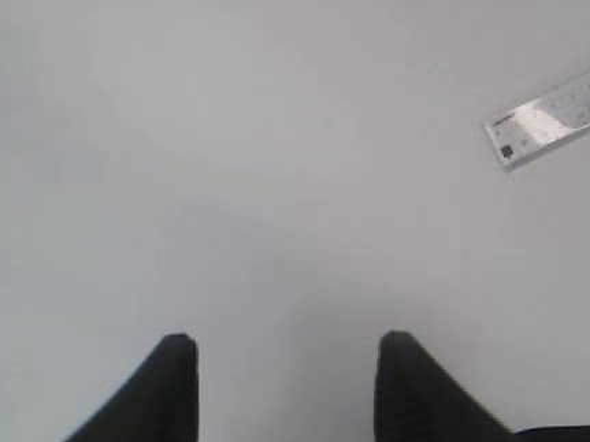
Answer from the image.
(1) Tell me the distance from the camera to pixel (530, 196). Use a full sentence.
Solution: The camera sees pixel (530, 196) at a depth of 13.9 in.
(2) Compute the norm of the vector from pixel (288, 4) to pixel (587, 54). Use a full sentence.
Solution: The actual distance between pixel (288, 4) and pixel (587, 54) is close to 6.0 in.
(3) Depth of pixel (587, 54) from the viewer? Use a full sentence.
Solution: The estimated depth of pixel (587, 54) from the camera is 13.6 in.
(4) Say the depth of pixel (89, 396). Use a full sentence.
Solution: The depth at pixel (89, 396) is 13.9 in.
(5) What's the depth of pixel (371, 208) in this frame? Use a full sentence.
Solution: The camera is separated from pixel (371, 208) by 13.7 in.
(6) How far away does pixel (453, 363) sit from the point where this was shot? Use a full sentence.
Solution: Pixel (453, 363) lies at roughly 14.2 in from the camera.
